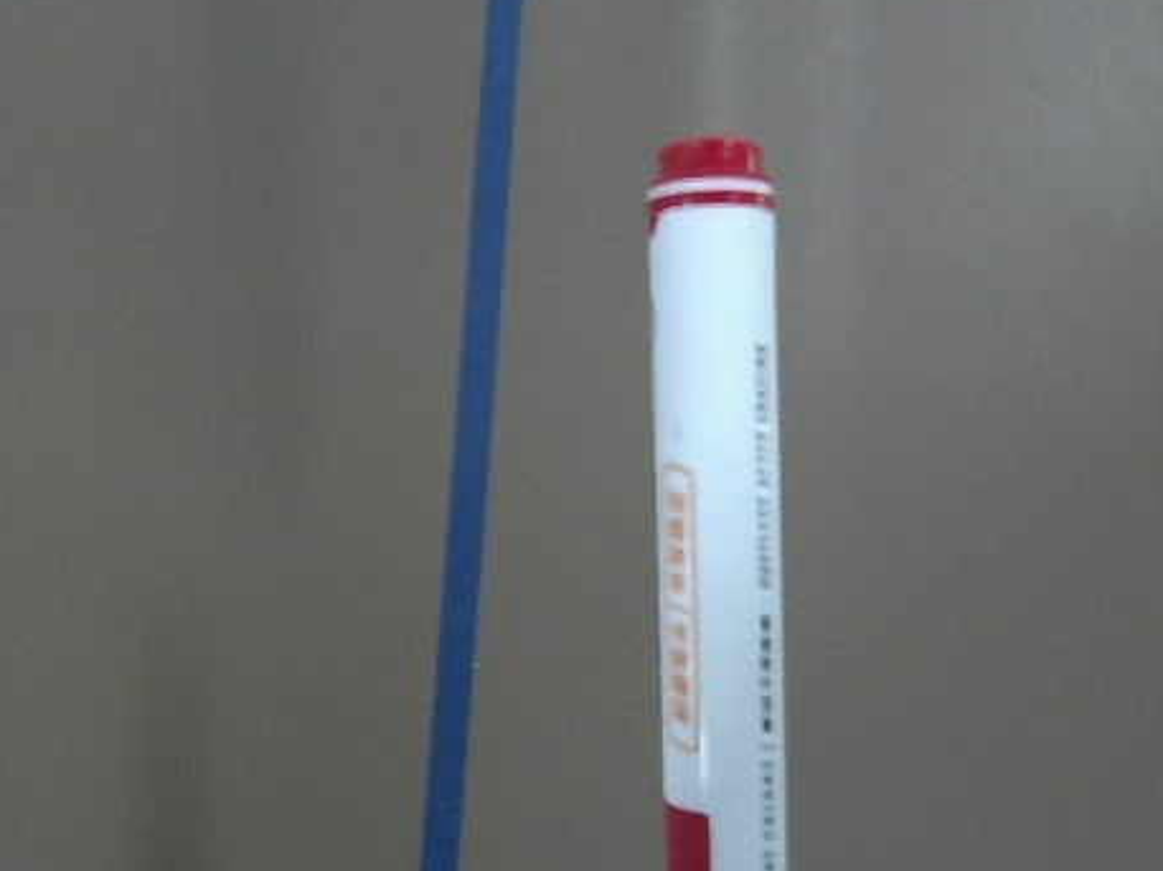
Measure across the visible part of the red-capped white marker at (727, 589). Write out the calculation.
Physical size ≈ 1.5 cm
Edges: (658, 591), (780, 588)
Size in the image = √((780 − 658)² + (591 − 588)²) = 122 px
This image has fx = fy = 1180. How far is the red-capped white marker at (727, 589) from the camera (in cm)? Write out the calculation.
Depth = focal length × physical size ÷ size in the image = 1180 × 1.5 ÷ 122 = 14.5 cm
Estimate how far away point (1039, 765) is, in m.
0.346
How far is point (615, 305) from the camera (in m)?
0.349
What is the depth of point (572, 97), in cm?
35.2
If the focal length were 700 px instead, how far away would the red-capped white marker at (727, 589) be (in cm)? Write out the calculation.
Depth = focal length × physical size ÷ size in the image = 700 × 1.5 ÷ 122 = 8.6 cm
